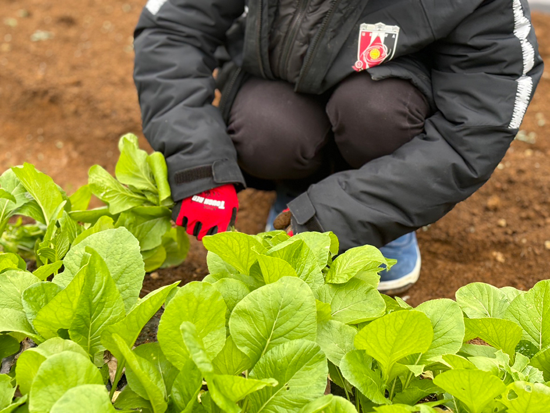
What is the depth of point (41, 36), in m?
2.850
